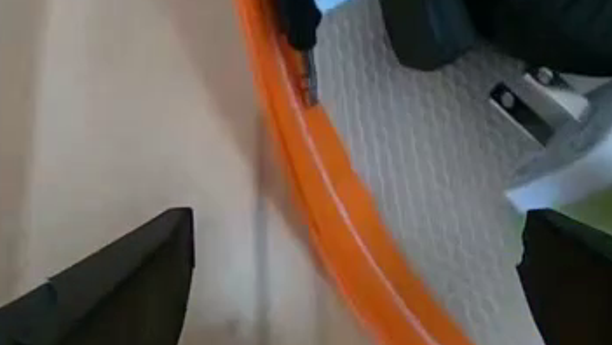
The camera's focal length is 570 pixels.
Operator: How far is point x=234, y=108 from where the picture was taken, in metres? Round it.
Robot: 0.12 metres
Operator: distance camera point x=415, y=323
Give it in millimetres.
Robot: 122 millimetres
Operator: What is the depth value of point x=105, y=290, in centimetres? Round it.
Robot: 7 centimetres
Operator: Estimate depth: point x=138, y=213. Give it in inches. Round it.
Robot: 4 inches
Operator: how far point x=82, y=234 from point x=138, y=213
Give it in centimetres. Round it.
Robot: 1 centimetre
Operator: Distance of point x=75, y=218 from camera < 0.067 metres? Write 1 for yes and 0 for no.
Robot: 0
